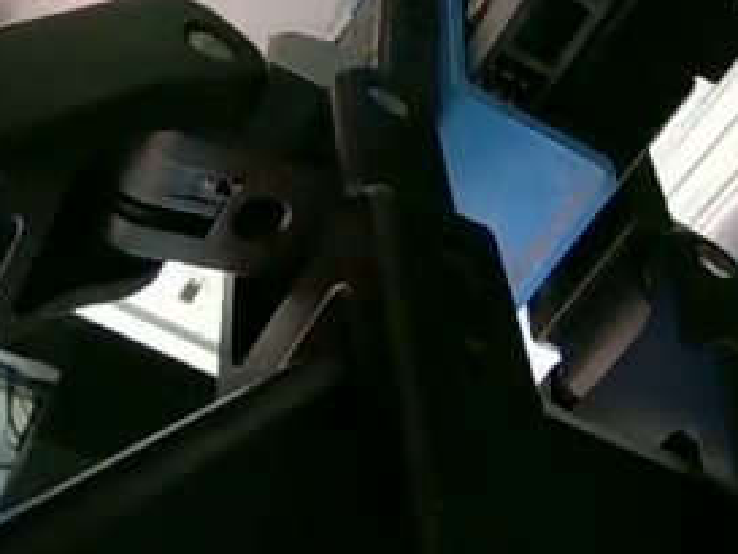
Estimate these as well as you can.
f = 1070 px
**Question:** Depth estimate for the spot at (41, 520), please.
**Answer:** 6.7 cm

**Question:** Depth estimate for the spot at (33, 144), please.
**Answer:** 8.8 cm

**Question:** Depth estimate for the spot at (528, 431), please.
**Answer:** 8.0 cm

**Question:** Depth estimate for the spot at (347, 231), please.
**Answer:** 9.6 cm

